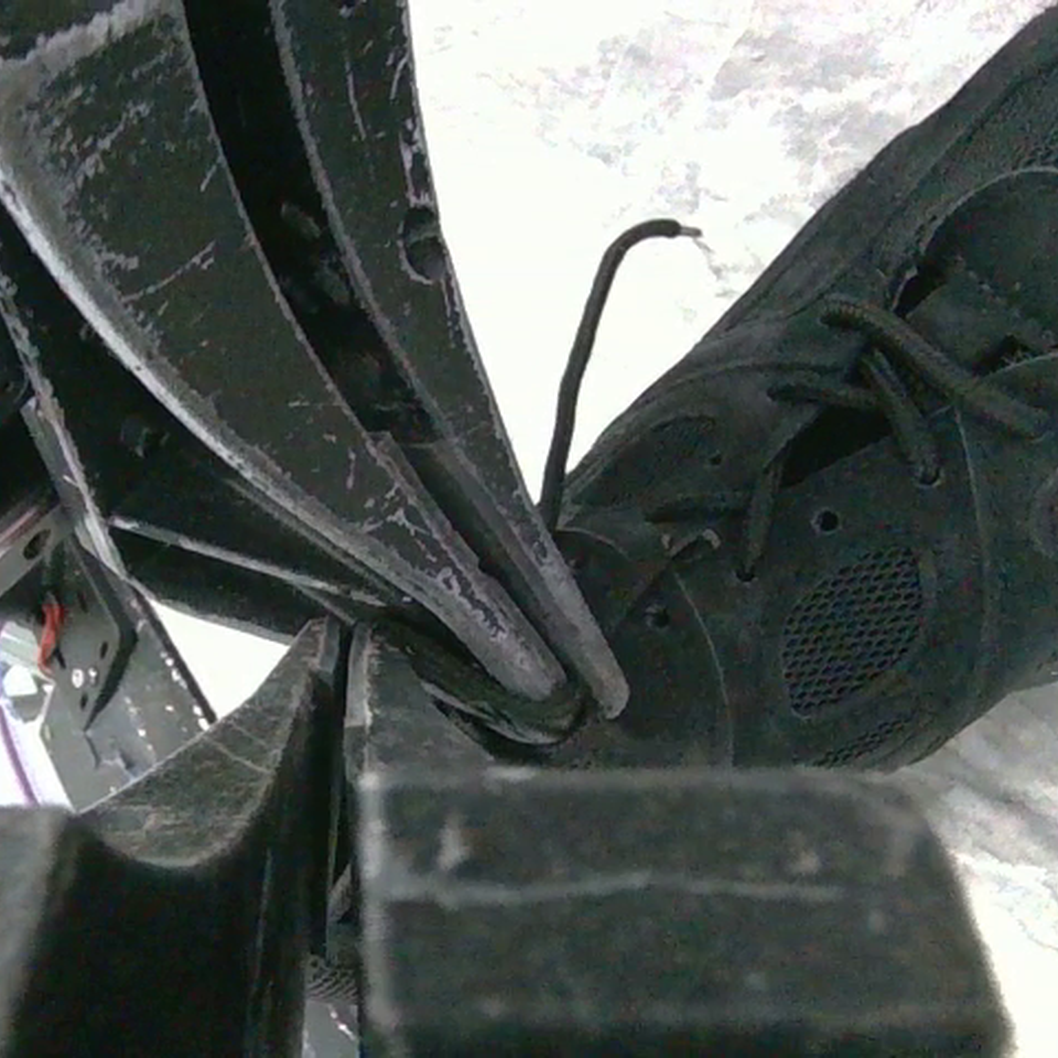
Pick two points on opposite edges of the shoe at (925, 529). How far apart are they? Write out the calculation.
Physical size ~ 10.5 cm
Edges: (925, 122), (925, 754)
Size in pixels = 754 - 122 = 632 px
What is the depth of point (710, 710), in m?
0.155
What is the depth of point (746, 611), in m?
0.153
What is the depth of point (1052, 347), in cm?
13.9
